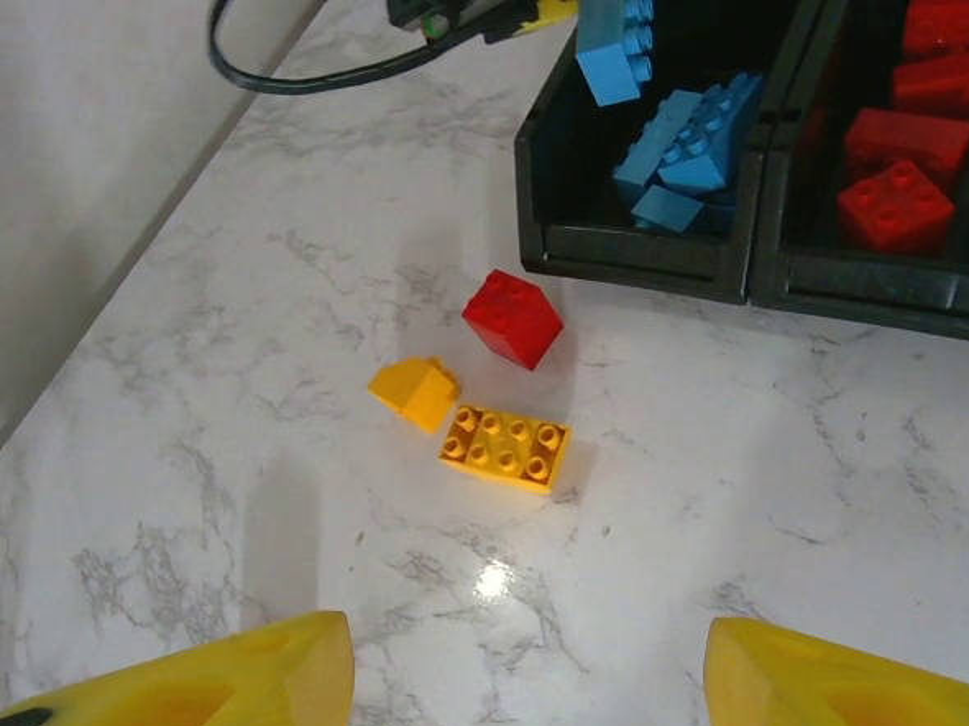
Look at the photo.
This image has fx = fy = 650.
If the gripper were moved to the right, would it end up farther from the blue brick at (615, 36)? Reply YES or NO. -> NO.
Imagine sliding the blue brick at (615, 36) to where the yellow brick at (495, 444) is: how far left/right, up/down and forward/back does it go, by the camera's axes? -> 2.0 inches to the left, then 6.5 inches down, then 2.4 inches forward.
